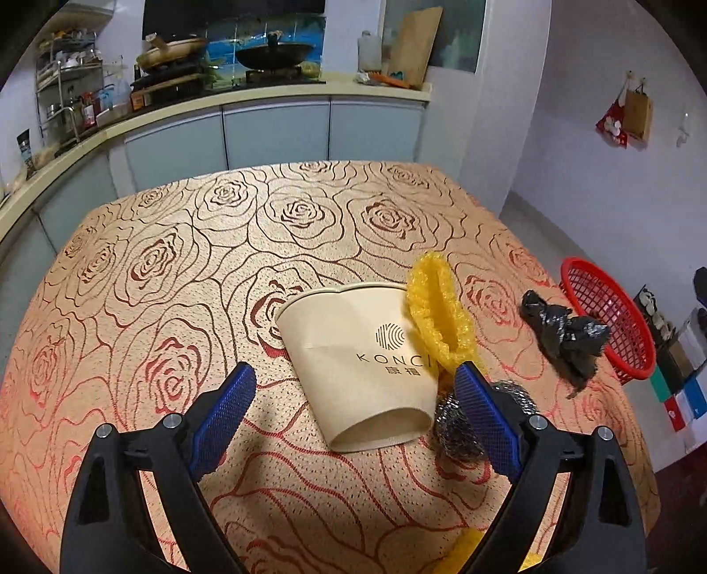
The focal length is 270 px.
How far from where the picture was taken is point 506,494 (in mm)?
109

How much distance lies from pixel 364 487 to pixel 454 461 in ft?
0.176

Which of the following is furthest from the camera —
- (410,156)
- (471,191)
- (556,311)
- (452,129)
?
(410,156)

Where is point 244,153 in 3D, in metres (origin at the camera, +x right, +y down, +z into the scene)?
(-0.367, -0.472, 0.782)

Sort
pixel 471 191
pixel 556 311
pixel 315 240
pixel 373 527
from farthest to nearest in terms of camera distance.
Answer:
pixel 471 191 → pixel 315 240 → pixel 556 311 → pixel 373 527

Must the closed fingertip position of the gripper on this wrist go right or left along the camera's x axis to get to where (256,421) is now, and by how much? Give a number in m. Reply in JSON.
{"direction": "left", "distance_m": 0.055}

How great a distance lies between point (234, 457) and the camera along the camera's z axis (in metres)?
0.120

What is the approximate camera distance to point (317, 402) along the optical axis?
11.8 cm

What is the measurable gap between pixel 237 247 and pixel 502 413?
0.798 feet

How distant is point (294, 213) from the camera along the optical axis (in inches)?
11.23

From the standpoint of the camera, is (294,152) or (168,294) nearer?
(168,294)

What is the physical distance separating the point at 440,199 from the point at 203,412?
356mm

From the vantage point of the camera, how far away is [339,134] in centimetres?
85.2

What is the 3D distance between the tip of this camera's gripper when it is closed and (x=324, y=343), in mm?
17

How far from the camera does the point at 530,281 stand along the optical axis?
24.1 centimetres

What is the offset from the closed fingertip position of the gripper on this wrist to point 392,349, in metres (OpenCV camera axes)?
(0.019, -0.008, 0.000)

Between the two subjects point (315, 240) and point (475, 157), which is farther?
point (475, 157)

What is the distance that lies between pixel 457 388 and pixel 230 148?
94.3cm

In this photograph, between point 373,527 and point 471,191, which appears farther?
point 471,191

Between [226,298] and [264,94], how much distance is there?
2.650ft

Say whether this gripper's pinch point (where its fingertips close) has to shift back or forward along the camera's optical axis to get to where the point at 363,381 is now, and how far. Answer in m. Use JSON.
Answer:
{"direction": "back", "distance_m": 0.019}

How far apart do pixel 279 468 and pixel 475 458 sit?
0.103 meters

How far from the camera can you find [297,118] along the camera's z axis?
0.755 metres

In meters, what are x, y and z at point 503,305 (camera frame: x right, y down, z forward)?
(0.133, 0.010, 0.215)

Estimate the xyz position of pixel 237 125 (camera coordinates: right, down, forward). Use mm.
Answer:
(-373, -542, 699)

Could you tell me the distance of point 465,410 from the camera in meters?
0.094

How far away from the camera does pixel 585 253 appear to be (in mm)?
1460
